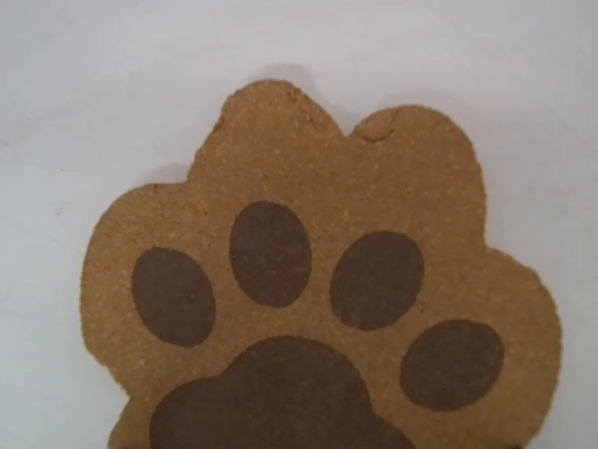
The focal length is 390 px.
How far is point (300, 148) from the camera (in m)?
0.095
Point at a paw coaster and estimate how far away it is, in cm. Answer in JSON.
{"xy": [307, 296], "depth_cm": 9.4}
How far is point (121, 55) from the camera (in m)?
0.104
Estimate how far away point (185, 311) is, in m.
0.097
